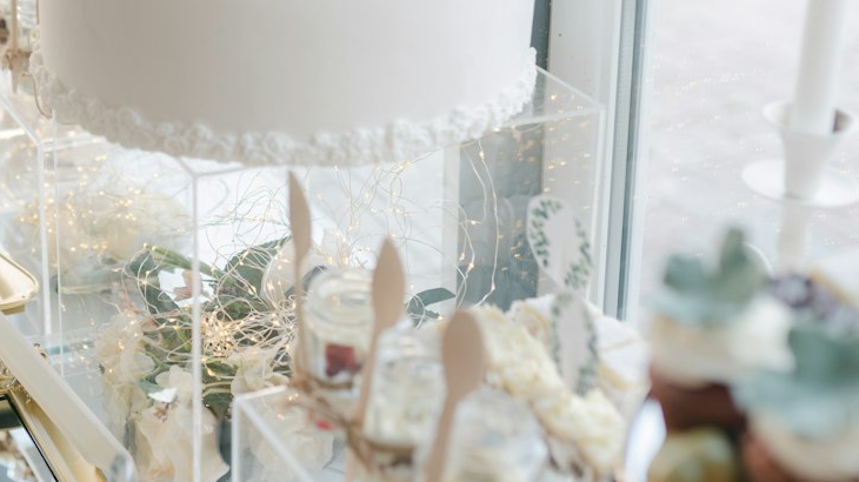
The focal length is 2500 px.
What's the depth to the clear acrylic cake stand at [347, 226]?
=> 144.7 cm.
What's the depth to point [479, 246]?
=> 141.9 cm.
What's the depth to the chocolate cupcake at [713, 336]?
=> 94.4 cm.
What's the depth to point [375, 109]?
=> 122.3 cm.
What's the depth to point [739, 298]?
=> 94.6 cm.
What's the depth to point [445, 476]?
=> 108.1 cm.
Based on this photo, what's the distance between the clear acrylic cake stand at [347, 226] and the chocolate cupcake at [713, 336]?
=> 51.7 cm.
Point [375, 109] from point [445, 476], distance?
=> 21.3 cm.
